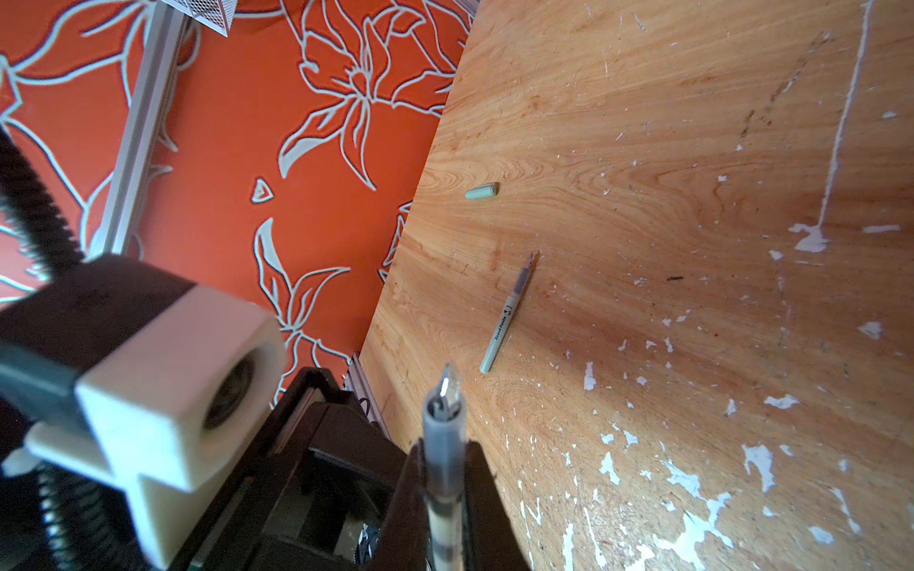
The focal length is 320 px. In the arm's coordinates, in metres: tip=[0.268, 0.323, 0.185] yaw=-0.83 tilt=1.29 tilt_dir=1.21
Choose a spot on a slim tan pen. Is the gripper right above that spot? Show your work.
Slim tan pen: at (445, 445)
Spot straight below the gripper: (443, 459)
Offset right in the image ≈ 0.021 m
Offset up in the image ≈ 0.001 m
Image right, in the arm's axes = (cos(yaw), sin(yaw)) = (cos(-0.83), sin(-0.83)) = (0.675, -0.738)
Image up, in the arm's axes = (-sin(yaw), cos(yaw)) = (0.738, 0.675)
Move = offset right · image right + offset up · image up = 0.021 · (0.675, -0.738) + 0.001 · (0.738, 0.675) = (0.015, -0.015) m
Target = tip + move = (0.268, 0.323) + (0.015, -0.015) = (0.283, 0.308) m
Distance to move = √(0.015² + (-0.015)²) = 0.021 m
Lined up (within 0.02 m)? 0.021 ≥ 0.02, so no
